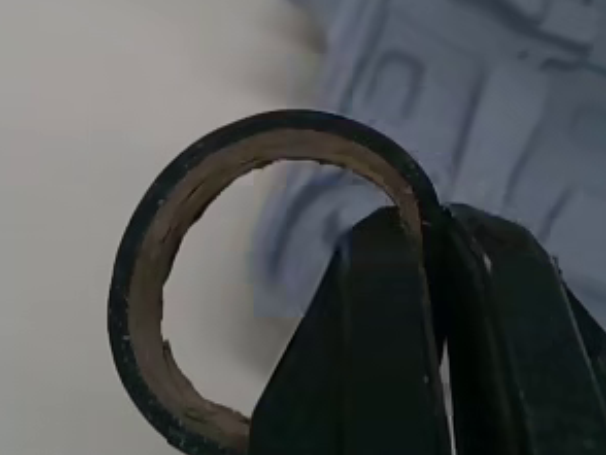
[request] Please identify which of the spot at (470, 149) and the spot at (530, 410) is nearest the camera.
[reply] the spot at (530, 410)
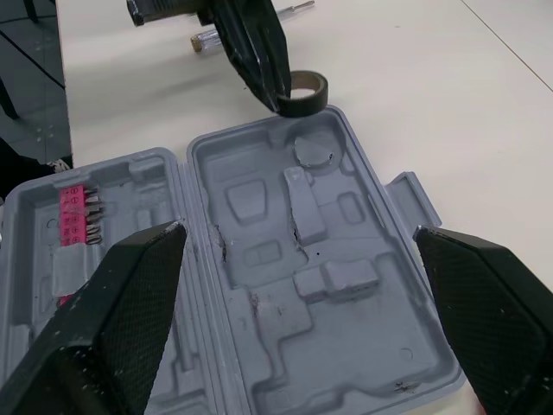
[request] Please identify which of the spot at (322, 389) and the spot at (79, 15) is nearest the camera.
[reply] the spot at (322, 389)
